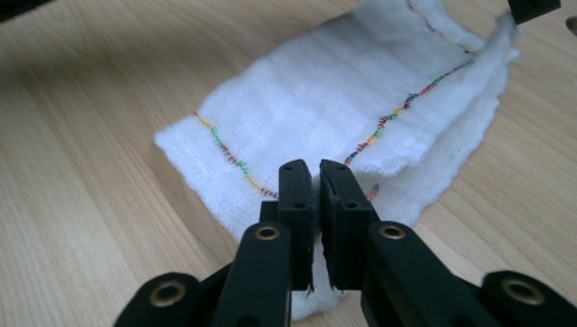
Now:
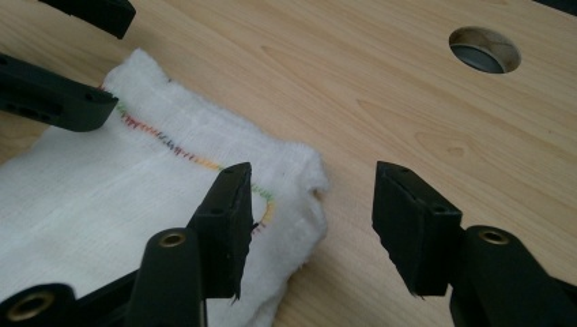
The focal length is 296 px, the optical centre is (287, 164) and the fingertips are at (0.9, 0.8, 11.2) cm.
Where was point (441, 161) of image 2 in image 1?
[559, 85]
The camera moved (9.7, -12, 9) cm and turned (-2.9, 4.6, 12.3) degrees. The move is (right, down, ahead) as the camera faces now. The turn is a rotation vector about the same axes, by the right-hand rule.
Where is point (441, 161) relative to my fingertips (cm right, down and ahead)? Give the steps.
Same point in image 1: (559, 85)
Lens distortion: small
Corrected for the turn = (559, 85) rotated by (2.9, -4.6, -12.3) degrees = (500, 23)
Disparity in y = 23 - 161 = -138 px
Pixels from centre = 23 - 164 = -141 px
Depth = (focal length * move down - pixels from centre * move ahead) / disparity = (296 * (-12) - (-141) * 9) / (-138) = (-3552 - (-1269)) / (-138) = -2283 / (-138) = 16.5 cm
Right of the camera = (x - centre x) * depth / focal length = (441 - 287) * 16.5 / 296 = 8.6 cm
Down from the camera = (y - centre y) * depth / focal length = (161 - 164) * 16.5 / 296 = -0.2 cm
Offset = (right, down, depth) - fingertips = (8.6, -0.2, 16.5) - (0.9, 0.8, 11.2) = (7.7, -1.0, 5.3) cm
Between the fingers? no
